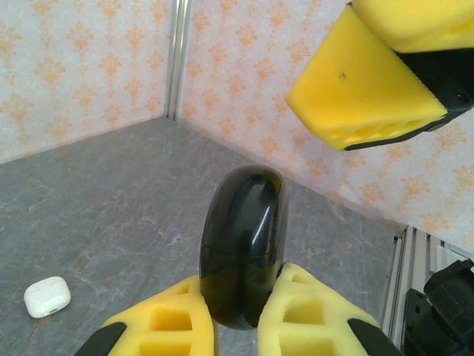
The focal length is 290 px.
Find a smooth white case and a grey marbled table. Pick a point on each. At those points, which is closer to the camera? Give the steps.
Smooth white case: at (48, 296), depth ≈ 35.0 cm
Grey marbled table: at (112, 193), depth ≈ 55.5 cm
Compare the depths: 35.0 < 55.5
Closer: smooth white case
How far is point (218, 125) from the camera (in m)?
0.865
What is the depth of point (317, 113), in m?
0.089
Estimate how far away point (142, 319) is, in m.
0.065
